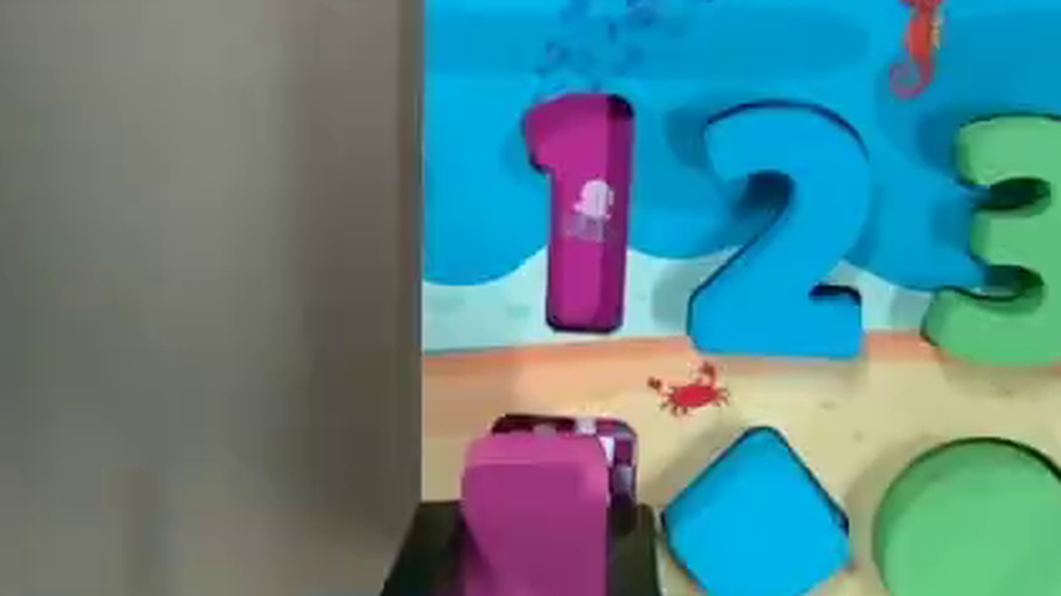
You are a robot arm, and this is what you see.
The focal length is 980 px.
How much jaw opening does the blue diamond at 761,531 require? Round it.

3 centimeters

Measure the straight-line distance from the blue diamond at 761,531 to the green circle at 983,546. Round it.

4 centimeters

